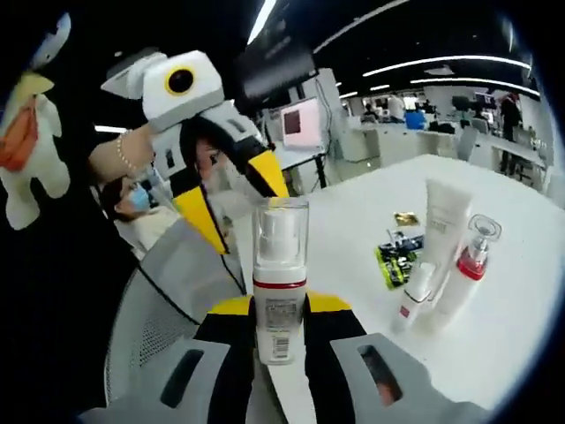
After mirroring the image top-to-bottom, is the green sachet located at 393,256 on the left or right side? Format: JSON Answer: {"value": "right"}
Suppose the image is mirrored so that its top and bottom trade places. Is the green sachet located at 393,256 then on the right or left side? Format: JSON Answer: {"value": "right"}
